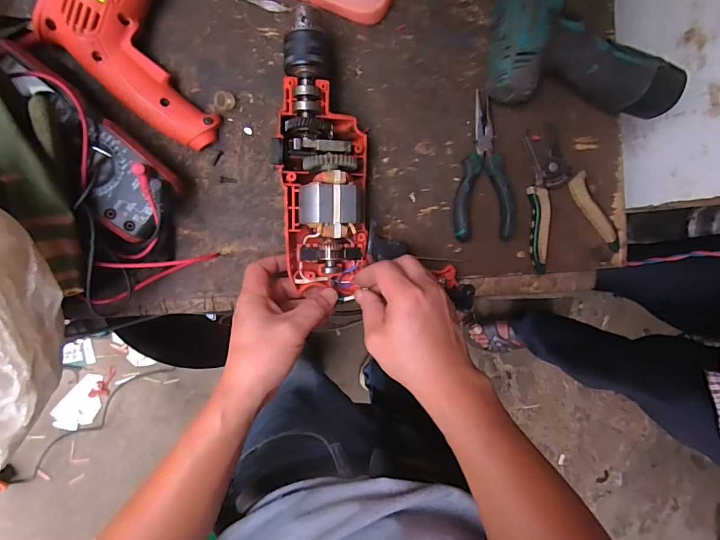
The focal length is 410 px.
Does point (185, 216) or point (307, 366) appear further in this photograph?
point (307, 366)

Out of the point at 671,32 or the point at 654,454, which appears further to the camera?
the point at 654,454

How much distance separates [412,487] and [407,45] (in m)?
0.429

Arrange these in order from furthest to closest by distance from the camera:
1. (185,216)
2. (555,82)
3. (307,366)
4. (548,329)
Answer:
(548,329)
(307,366)
(555,82)
(185,216)

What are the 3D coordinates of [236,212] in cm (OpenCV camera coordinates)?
(-12.7, -5.9, 41.8)

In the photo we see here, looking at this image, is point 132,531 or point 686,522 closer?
point 132,531

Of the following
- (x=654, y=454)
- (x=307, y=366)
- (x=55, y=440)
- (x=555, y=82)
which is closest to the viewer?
(x=555, y=82)

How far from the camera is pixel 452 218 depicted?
453 millimetres

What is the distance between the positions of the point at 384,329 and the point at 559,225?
0.253 meters

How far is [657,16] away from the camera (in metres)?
0.498

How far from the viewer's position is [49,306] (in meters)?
0.302

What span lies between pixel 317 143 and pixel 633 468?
1.597m

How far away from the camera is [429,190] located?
1.480ft

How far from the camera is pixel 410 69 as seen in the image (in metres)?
0.440

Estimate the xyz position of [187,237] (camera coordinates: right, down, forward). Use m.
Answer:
(-0.177, -0.033, 0.415)

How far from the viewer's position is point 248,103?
41.5 cm

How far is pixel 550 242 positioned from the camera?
0.458m

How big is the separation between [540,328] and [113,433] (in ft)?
4.097

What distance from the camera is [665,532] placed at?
1.445 meters

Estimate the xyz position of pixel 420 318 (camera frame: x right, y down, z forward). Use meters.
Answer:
(0.047, 0.038, 0.327)

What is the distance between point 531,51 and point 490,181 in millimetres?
128

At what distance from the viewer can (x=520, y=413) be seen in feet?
4.447

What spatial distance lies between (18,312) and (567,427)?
1.513 metres
